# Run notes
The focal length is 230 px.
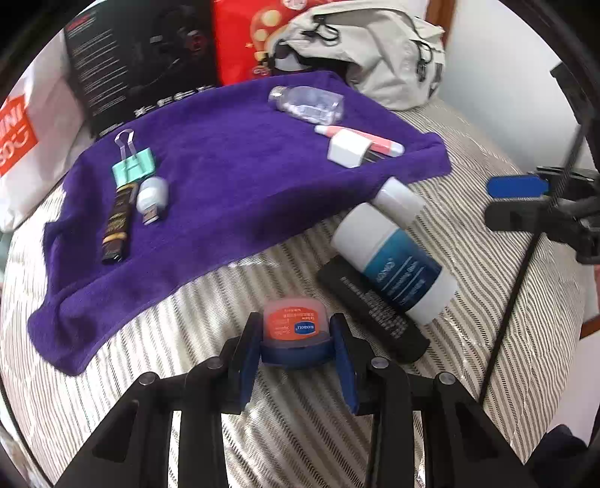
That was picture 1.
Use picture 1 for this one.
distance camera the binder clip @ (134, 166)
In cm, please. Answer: 16.5
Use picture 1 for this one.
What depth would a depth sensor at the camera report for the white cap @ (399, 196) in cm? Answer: 14.5
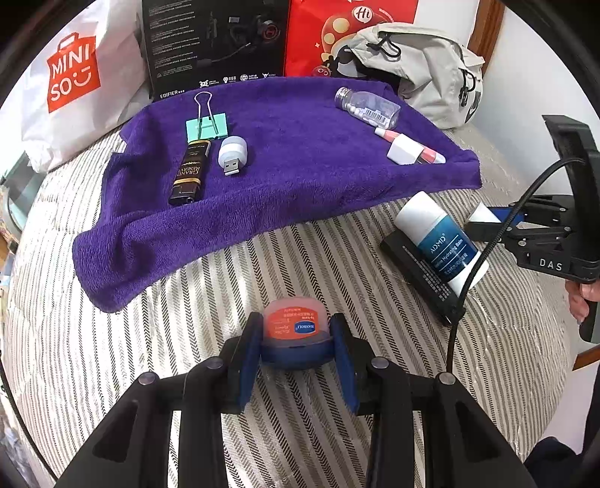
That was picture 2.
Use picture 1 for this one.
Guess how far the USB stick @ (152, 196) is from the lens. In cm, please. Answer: 13.9
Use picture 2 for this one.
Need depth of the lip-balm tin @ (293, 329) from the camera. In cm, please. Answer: 10.7
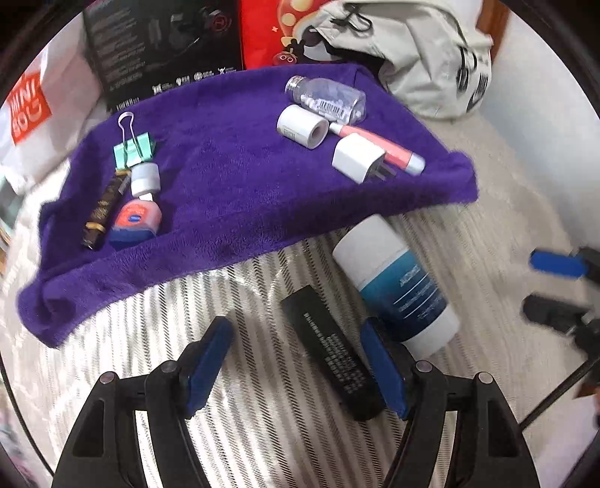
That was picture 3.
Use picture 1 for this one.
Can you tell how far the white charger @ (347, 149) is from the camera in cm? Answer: 16.6
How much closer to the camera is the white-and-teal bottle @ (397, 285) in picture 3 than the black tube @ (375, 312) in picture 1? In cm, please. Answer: 2.2
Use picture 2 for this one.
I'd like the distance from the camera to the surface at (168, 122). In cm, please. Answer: 19.8
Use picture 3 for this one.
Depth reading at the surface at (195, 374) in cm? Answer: 7.1
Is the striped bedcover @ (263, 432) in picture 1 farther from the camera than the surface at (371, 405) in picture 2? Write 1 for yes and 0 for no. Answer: 1
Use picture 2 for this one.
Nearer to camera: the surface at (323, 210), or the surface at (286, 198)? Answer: surface at (286, 198)
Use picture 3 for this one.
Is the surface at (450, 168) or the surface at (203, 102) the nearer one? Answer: surface at (450, 168)
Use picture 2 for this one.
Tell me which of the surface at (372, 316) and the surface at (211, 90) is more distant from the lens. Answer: surface at (211, 90)
